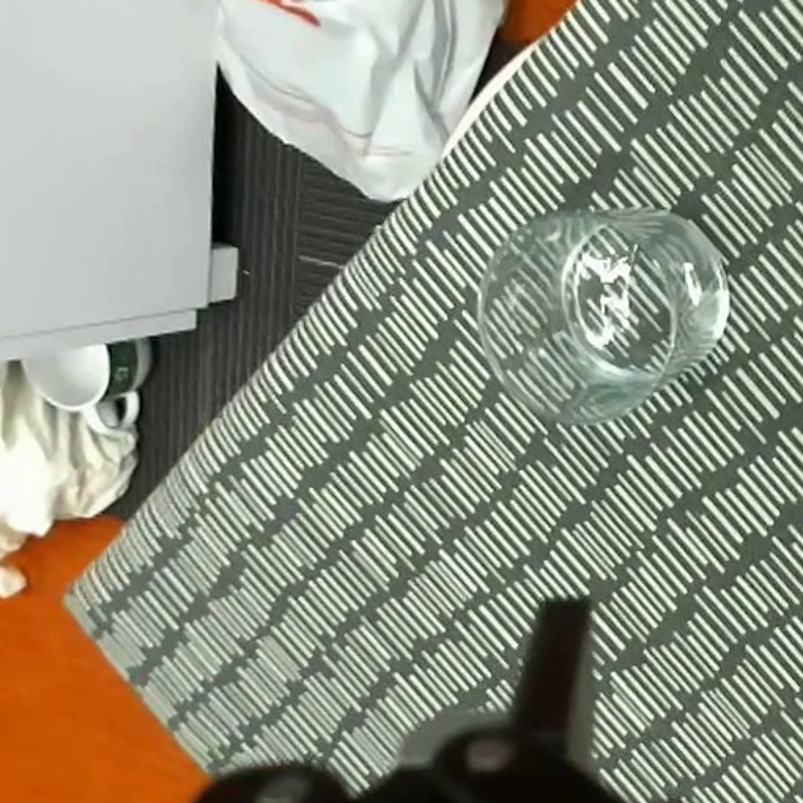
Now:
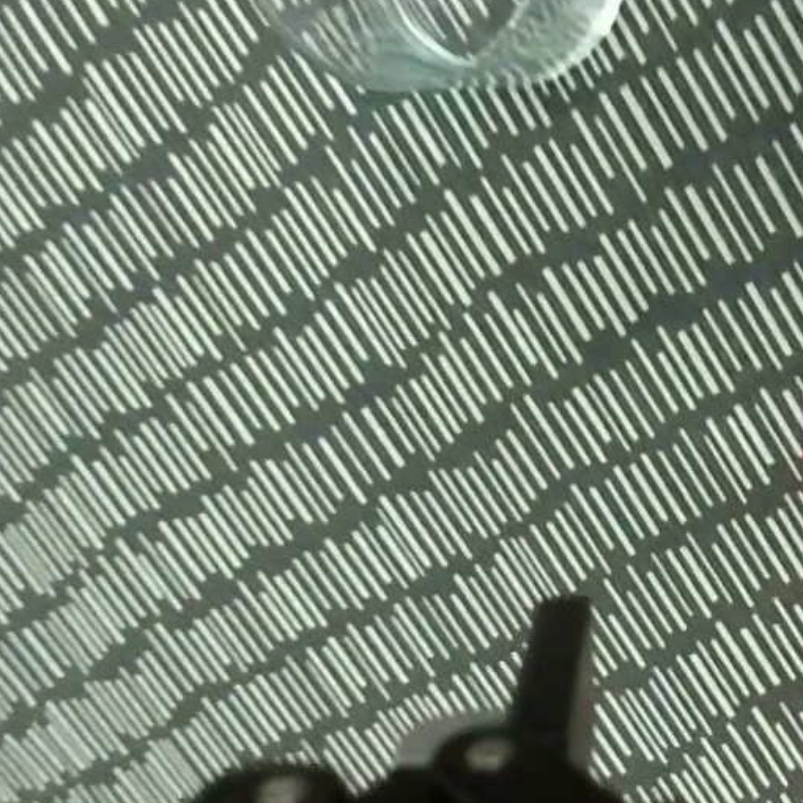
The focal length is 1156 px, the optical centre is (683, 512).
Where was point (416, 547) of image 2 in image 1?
[642, 706]
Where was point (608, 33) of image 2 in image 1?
[722, 337]
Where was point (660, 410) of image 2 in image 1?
[800, 583]
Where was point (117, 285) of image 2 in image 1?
[414, 552]
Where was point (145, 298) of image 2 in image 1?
[434, 557]
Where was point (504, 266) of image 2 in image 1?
[675, 500]
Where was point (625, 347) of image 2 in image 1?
[768, 543]
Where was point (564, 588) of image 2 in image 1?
[752, 721]
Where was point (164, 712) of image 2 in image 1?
out of view
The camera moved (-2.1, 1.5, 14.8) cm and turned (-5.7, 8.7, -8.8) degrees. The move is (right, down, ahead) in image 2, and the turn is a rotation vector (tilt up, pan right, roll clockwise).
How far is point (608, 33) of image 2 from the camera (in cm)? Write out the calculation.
Same point in image 1: (722, 337)
Lens distortion: small
Corrected for the turn = (722, 337) rotated by (5.7, -8.7, 8.8) degrees = (581, 211)
Parallax in y = 211 - 33 = 178 px
Pixels from centre = 211 - 512 = -301 px
Depth = (focal length × move down - pixels from centre × move ahead) / parallax = (1156 × 1.5 - (-301) × 14.8) / 178 = (1734 - (-4454.8)) / 178 = 6188.8 / 178 = 34.8 cm
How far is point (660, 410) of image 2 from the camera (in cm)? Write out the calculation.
Same point in image 1: (800, 583)
Lens distortion: small
Corrected for the turn = (800, 583) rotated by (5.7, -8.7, 8.8) degrees = (621, 472)
Parallax in y = 472 - 410 = 62 px
Pixels from centre = 472 - 512 = -40 px
Depth = (focal length × move down - pixels from centre × move ahead) / parallax = (1156 × 1.5 - (-40) × 14.8) / 62 = (1734 - (-592)) / 62 = 2326 / 62 = 37.5 cm
